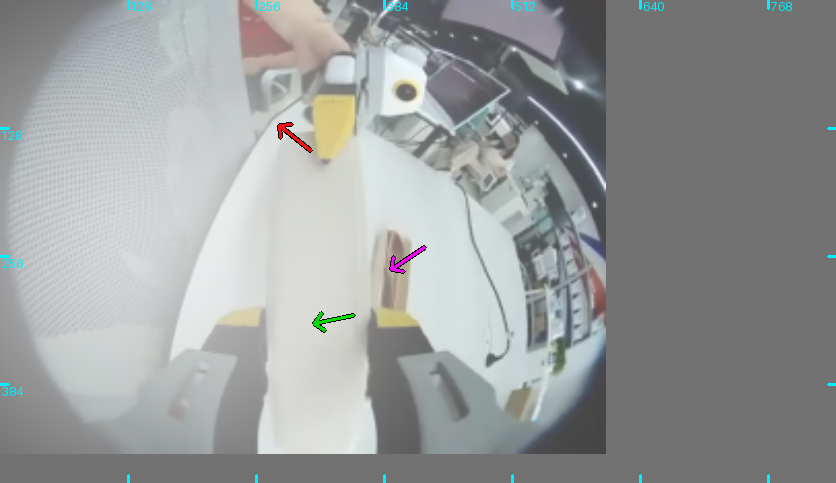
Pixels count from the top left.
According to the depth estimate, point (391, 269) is 25.7 cm from the camera.
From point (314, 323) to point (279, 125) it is 35.7 cm.
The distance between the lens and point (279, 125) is 35.1 cm.
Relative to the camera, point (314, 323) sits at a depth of 8.9 cm.
